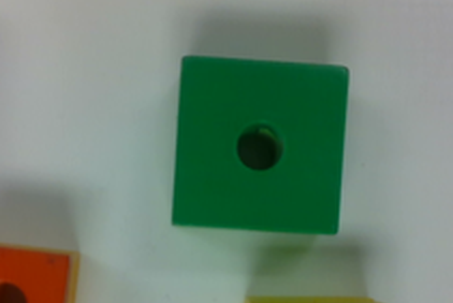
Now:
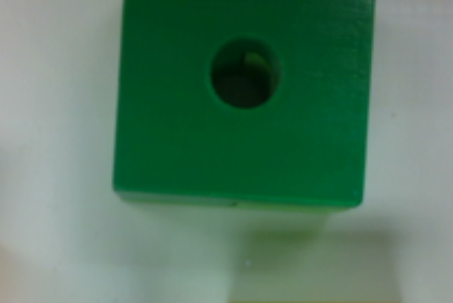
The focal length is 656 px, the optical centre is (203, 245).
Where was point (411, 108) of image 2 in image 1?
[376, 159]
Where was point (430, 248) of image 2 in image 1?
[388, 258]
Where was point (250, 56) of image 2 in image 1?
[262, 130]
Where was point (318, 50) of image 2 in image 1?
[309, 131]
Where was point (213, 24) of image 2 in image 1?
[239, 114]
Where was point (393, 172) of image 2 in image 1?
[363, 205]
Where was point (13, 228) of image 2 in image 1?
[97, 245]
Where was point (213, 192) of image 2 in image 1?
[238, 226]
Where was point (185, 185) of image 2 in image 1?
[220, 222]
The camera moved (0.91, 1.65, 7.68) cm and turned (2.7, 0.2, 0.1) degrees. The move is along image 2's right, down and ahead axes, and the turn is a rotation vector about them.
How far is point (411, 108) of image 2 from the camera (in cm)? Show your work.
Same point in image 1: (376, 159)
Lens distortion: small
Corrected for the turn = (376, 159) rotated by (-2.7, -0.2, -0.1) degrees = (373, 190)
Disparity in y = 190 − 108 = 82 px
Pixels from centre = 190 − 245 = -55 px
Depth = (focal length × move down − pixels from centre × move ahead) ÷ disparity = (656 × 1.65 − (-55) × 7.68) ÷ 82 = (1082.4 − (-422.4)) ÷ 82 = 1504.8 ÷ 82 = 18.4 cm
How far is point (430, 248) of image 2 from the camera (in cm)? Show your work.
Same point in image 1: (388, 258)
Lens distortion: small
Corrected for the turn = (388, 258) rotated by (-2.7, -0.2, -0.1) degrees = (386, 289)
Disparity in x = 386 − 430 = -44 px
Pixels from centre = 386 − 203 = 183 px
Depth = (focal length × move right − pixels from centre × move ahead) ÷ disparity = (656 × 0.91 − 183 × 7.68) ÷ (-44) = (596.96 − 1405.44) ÷ (-44) = -808.48 ÷ (-44) = 18.4 cm
